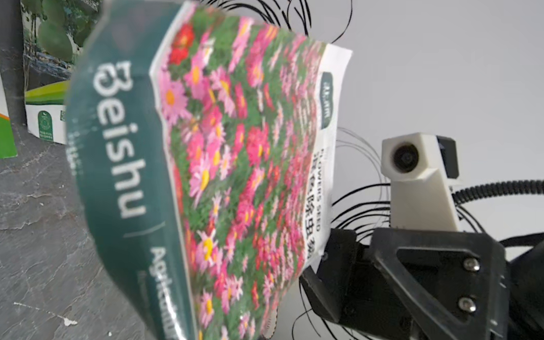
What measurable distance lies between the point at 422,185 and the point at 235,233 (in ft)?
0.66

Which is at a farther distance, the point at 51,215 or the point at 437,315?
the point at 51,215

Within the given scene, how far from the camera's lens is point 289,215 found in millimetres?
160

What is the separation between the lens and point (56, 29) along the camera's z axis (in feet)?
0.97

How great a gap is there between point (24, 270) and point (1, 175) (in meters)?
0.07

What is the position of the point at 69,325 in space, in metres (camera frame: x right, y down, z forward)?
(-0.178, 0.130, 0.273)

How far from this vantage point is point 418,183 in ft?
0.91

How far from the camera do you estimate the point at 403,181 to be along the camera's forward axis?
284 millimetres

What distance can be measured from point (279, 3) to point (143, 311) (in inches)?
27.66

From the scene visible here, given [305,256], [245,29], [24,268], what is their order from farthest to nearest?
[24,268] > [305,256] > [245,29]

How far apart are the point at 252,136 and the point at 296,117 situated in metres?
0.04

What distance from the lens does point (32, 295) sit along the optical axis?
0.793 feet

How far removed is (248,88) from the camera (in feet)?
0.36

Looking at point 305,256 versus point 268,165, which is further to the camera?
point 305,256

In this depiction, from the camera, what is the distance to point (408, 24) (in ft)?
2.10

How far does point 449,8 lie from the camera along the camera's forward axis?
0.63 meters

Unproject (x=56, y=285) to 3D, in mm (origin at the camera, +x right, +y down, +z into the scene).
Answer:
(-186, 95, 264)

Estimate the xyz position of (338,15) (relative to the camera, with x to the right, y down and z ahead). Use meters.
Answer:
(0.112, -0.264, 0.664)

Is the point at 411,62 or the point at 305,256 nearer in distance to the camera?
the point at 305,256

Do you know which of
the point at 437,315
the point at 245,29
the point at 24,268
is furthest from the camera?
the point at 24,268

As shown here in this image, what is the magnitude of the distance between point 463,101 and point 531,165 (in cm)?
12.4

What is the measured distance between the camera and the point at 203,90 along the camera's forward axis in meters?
0.09

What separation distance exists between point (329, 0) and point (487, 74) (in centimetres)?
27.2
